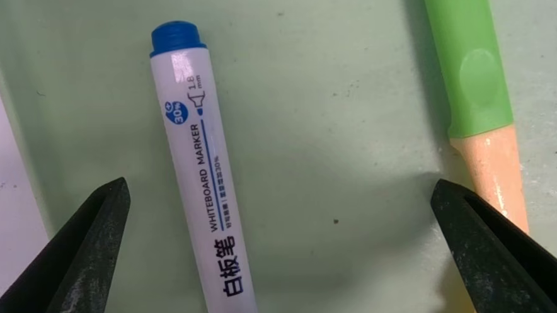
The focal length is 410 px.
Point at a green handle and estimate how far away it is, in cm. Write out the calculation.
Location: (457, 2)
Endpoints: (439, 59), (498, 48)
Span in pixels = √((498 - 439)² + (59 - 48)²) = 60 px
True span ≈ 1.5 cm
Depth = focal length × true span / span in pixels = 410 × 1.5 / 60 = 10.2 cm
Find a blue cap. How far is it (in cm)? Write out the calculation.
Location: (174, 36)
Endpoints: (152, 40), (198, 33)
Span in pixels = √((198 - 152)² + (40 - 33)²) = 47 px
True span ≈ 1.2 cm
Depth = focal length × true span / span in pixels = 410 × 1.2 / 47 = 10.5 cm
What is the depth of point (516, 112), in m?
0.116
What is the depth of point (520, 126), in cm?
11.6
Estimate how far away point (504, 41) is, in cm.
11.1
